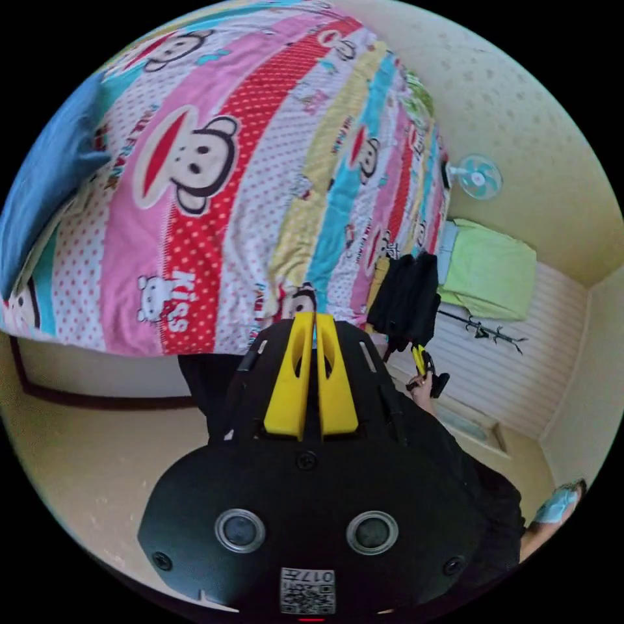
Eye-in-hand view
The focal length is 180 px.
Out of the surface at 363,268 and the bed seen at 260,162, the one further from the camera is the surface at 363,268.
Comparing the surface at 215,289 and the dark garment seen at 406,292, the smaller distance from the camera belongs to the surface at 215,289.
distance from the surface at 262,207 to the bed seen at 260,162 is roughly 9.1 cm
